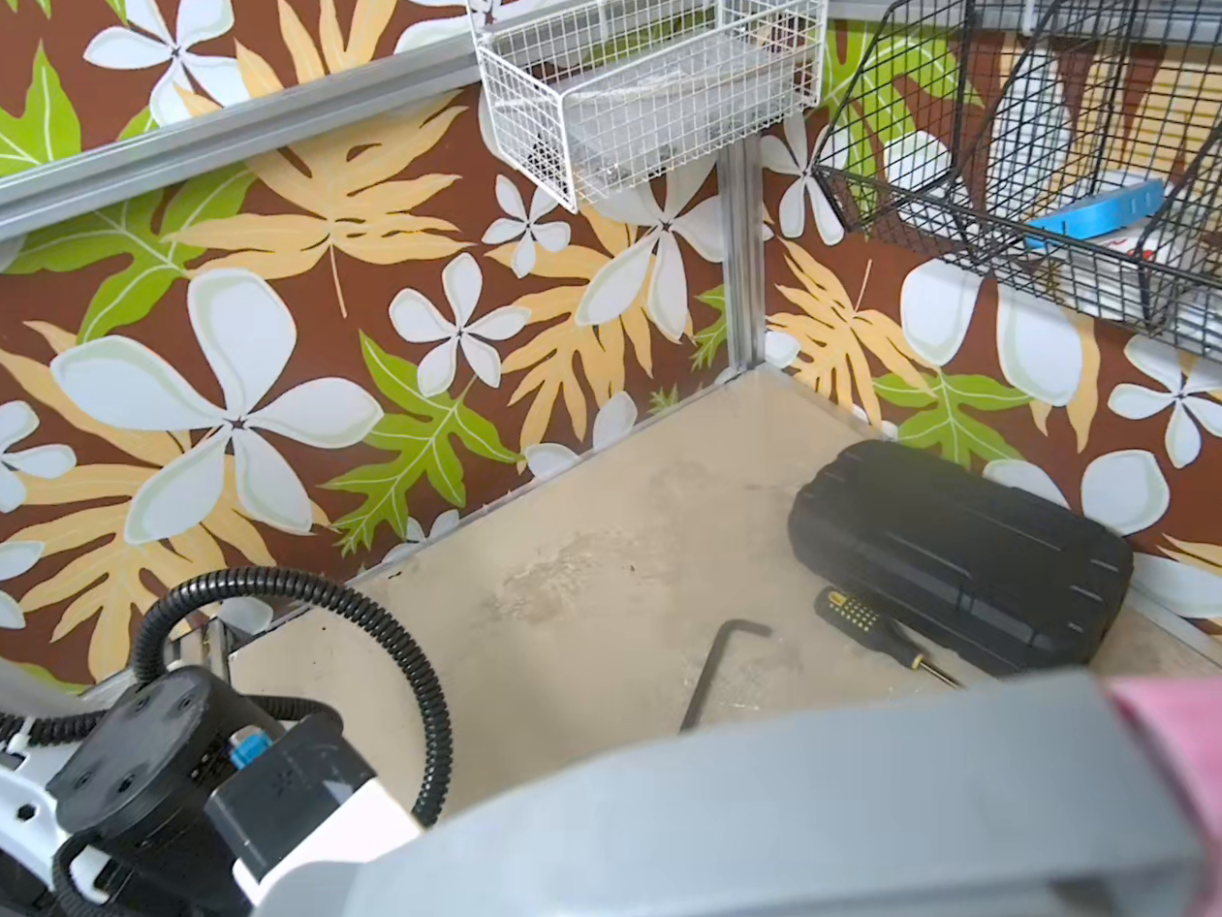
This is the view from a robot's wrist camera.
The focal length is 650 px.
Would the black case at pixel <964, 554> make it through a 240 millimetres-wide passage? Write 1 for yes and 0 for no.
1
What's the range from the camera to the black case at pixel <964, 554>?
The camera is 52.1 centimetres from the black case at pixel <964, 554>.
